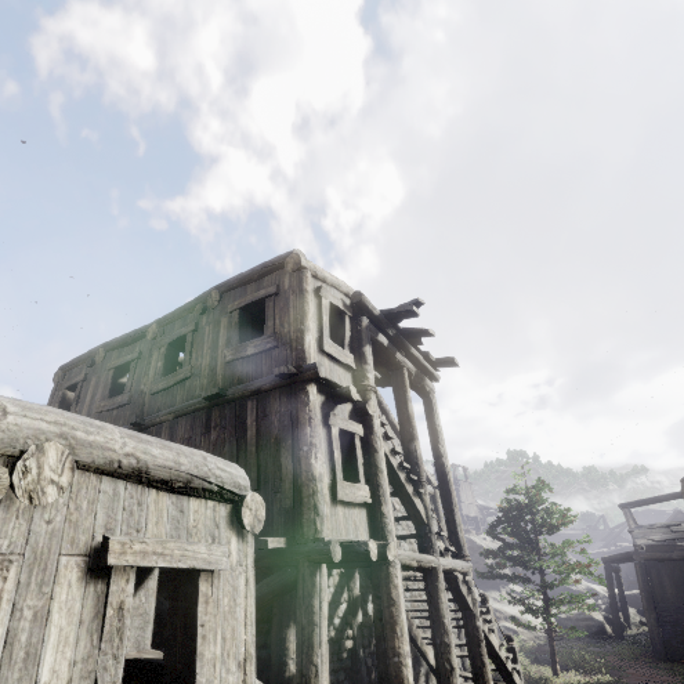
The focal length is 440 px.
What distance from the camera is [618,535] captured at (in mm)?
54700

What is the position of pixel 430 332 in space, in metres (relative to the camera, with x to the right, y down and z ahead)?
(2.21, -0.19, 11.50)

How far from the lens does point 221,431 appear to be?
8.06 meters

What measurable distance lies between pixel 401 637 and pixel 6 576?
644 centimetres

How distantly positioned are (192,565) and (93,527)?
3.20ft

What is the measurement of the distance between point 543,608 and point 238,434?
19404 mm

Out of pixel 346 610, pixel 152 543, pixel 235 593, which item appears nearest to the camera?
pixel 152 543

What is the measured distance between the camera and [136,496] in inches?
142

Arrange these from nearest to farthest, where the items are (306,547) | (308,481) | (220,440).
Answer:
(306,547) → (308,481) → (220,440)

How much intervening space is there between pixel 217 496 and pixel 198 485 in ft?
1.04

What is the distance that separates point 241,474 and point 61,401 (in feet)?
32.6

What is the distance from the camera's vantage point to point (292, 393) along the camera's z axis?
24.8ft

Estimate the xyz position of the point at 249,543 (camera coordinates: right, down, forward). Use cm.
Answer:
(-100, 217, 454)

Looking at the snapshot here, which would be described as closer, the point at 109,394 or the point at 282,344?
the point at 282,344

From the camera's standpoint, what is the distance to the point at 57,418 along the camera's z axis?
3.20 m

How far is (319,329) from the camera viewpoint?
29.1ft

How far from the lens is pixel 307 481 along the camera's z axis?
666cm

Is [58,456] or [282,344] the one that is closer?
[58,456]

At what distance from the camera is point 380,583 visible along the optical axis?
753 centimetres

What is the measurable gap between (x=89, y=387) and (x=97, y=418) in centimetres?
134

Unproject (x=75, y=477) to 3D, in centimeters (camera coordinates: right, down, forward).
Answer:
(-205, 104, 319)

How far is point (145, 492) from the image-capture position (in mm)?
3696

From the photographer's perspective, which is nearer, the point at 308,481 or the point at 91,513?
the point at 91,513
